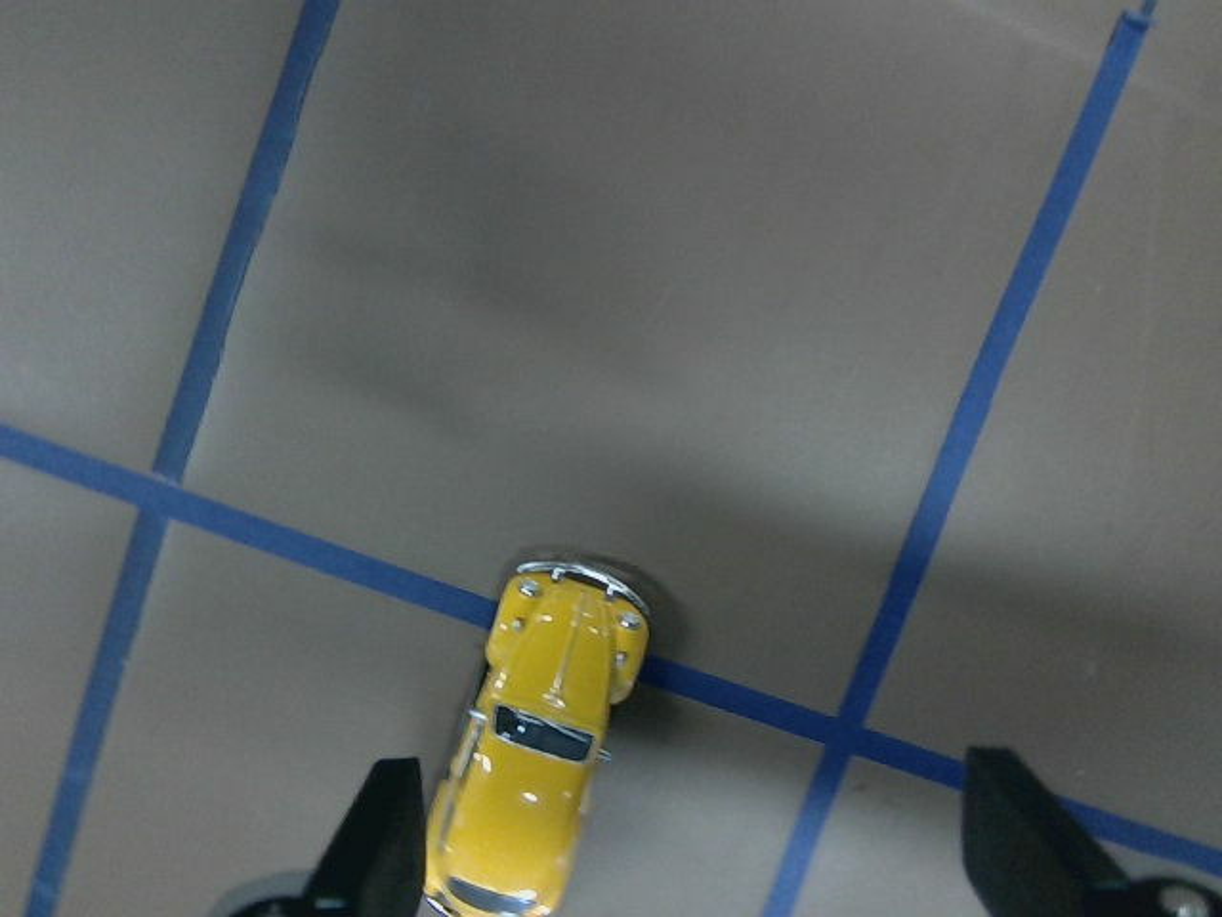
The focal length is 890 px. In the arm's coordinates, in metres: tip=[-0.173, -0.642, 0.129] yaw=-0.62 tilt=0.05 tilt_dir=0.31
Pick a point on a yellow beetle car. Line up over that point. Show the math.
Yellow beetle car: at (569, 629)
Where the gripper would land: (645, 613)
Gap right in the picture: about -0.024 m
Gap up in the picture: about -0.001 m
Picture right, in the arm's axes = (cos(yaw), sin(yaw)) = (cos(-0.62), sin(-0.62)) = (0.814, -0.581)
Picture up, in the arm's axes = (-sin(yaw), cos(yaw)) = (0.581, 0.814)
Move = gap right * picture right + gap up * picture up = -0.024 * (0.814, -0.581) + (-0.001) * (0.581, 0.814) = (-0.020, 0.013) m
Goal = tip + move = (-0.173, -0.642) + (-0.020, 0.013) = (-0.193, -0.629) m
Distance to move = sqrt((-0.020)^2 + 0.013^2) = 0.024 m
Lined up to begin with (within 0.02 m)? 0.024 >= 0.02, so no
